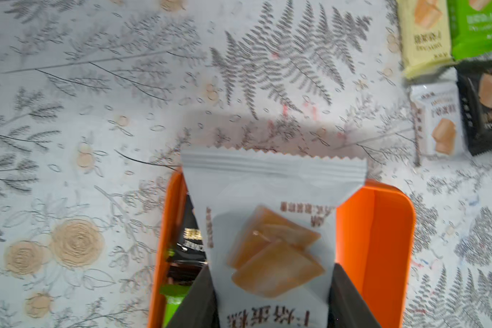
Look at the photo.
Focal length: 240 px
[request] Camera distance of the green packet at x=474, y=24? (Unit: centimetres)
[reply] 23.4 centimetres
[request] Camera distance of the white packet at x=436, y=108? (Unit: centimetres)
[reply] 23.5 centimetres
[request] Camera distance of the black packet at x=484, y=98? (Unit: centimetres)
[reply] 24.0 centimetres
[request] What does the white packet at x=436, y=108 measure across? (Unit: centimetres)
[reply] 4.5 centimetres
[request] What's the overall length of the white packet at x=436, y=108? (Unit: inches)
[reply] 2.7 inches
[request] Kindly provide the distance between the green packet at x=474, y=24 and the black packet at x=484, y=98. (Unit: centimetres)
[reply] 6.8 centimetres
